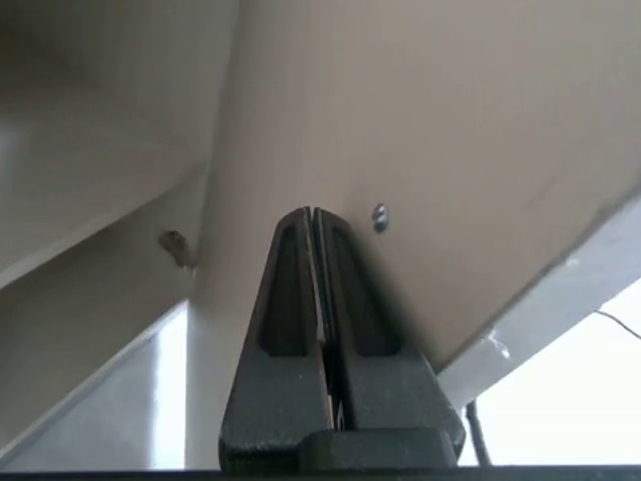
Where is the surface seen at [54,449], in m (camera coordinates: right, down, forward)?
(-0.384, 0.302, 0.587)

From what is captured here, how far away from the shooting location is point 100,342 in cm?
53.3

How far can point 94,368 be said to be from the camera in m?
0.51

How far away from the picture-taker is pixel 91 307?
21.91 inches

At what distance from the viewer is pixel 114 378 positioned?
26.37 inches

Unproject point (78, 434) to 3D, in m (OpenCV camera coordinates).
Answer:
(-0.360, 0.289, 0.609)

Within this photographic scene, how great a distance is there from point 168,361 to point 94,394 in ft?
0.42

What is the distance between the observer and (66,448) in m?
0.59

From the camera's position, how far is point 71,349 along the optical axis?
0.51 meters

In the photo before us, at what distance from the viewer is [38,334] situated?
1.661ft

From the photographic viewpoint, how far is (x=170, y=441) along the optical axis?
66.4 cm

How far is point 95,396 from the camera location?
2.116 feet

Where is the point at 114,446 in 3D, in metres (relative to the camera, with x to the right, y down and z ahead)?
(-0.311, 0.312, 0.624)
